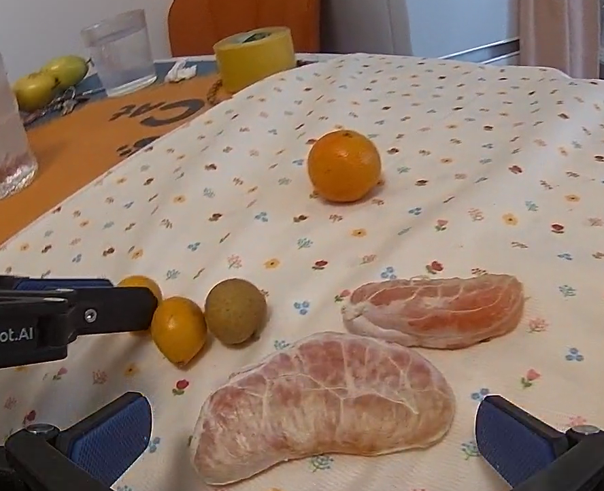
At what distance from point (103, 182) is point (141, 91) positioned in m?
0.28

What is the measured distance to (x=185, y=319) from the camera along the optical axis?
0.20m

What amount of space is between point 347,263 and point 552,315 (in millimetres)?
98

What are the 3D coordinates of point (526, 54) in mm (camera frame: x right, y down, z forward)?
(511, -446, 1031)

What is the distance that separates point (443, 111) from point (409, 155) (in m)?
0.07

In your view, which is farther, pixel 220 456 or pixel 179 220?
pixel 179 220

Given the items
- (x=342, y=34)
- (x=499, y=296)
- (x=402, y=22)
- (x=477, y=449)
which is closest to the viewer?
(x=477, y=449)

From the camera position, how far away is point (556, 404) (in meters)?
0.15

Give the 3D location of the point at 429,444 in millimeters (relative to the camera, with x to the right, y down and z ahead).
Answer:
(42, 64, 153)

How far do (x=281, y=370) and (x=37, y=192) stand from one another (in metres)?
0.34

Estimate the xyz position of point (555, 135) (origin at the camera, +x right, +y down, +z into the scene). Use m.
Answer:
(0.161, -0.072, 0.291)

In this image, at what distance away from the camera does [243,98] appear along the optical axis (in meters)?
0.42

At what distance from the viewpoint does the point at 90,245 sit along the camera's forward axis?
0.30 m

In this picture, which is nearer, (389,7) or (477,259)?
(477,259)

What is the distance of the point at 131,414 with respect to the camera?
114 millimetres

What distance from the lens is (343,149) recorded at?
0.886 ft

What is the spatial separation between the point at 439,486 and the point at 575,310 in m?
0.10

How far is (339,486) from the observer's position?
149 mm

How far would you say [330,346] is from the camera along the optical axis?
172mm

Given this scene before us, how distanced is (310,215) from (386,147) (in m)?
0.09

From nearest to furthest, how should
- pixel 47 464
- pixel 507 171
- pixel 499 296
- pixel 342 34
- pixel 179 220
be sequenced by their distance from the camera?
pixel 47 464
pixel 499 296
pixel 507 171
pixel 179 220
pixel 342 34

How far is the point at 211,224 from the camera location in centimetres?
29.1
